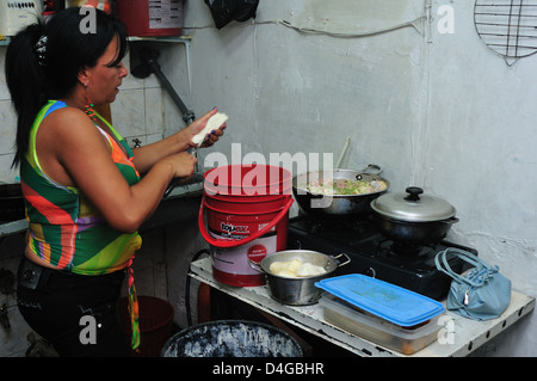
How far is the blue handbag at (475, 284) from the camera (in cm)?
194.3
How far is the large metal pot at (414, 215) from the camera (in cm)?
201.2
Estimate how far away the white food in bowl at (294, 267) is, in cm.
210.4
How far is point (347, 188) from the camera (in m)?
2.39
